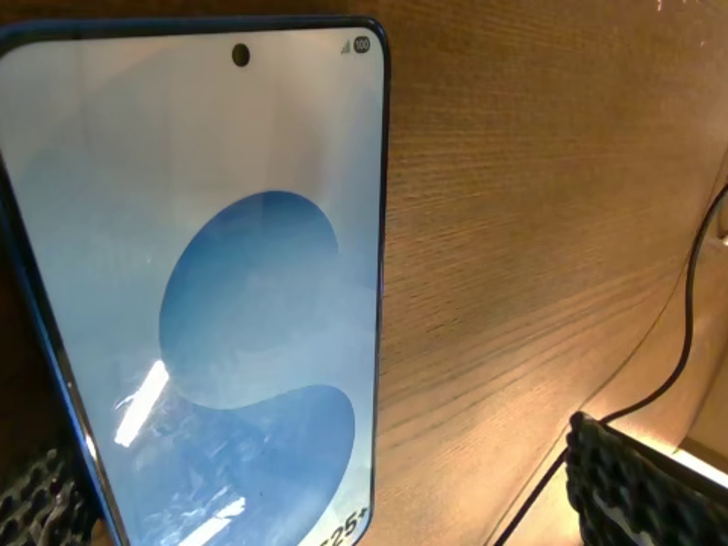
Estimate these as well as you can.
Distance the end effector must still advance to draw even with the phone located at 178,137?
0.4 inches
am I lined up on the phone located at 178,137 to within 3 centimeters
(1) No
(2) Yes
(1) No
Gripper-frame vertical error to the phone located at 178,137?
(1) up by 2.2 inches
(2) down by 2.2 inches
(1) up by 2.2 inches
